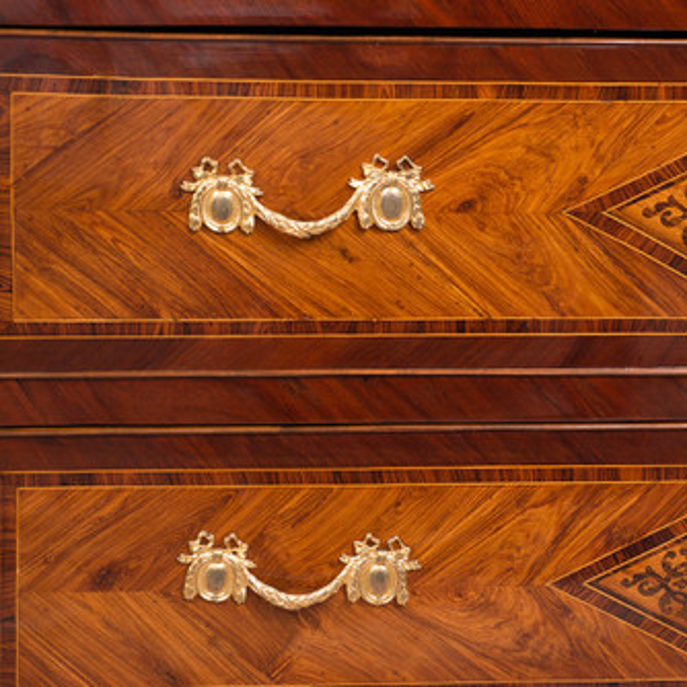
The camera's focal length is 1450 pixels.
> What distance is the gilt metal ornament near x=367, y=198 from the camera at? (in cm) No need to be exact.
About 89 centimetres.
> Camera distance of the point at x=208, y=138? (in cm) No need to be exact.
About 88 centimetres.
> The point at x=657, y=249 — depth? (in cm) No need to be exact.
About 91 centimetres.
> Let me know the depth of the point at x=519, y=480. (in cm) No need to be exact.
About 92 centimetres.
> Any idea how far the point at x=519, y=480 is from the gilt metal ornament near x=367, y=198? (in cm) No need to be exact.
About 20 centimetres.
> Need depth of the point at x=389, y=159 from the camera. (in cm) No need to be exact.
About 90 centimetres.
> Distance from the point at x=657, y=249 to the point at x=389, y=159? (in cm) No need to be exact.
About 18 centimetres.
